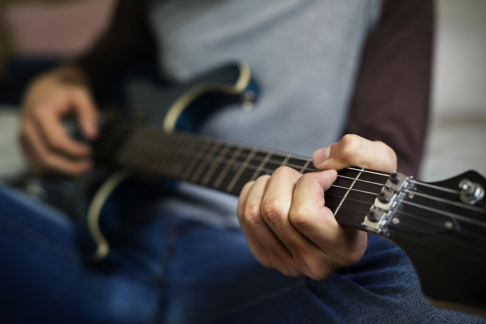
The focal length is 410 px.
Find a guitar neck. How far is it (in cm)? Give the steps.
Pixel: (229, 166)
Endpoints: (98, 141), (375, 195)
Span in pixels = √((375 - 98)² + (195 - 141)²) = 282 px
Real span ≈ 27.0 cm
Depth = focal length · real span / span in pixels = 410 · 27.0 / 282 = 39.3 cm
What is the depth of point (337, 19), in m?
0.53
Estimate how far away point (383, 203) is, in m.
0.25
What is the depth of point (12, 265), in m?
0.51
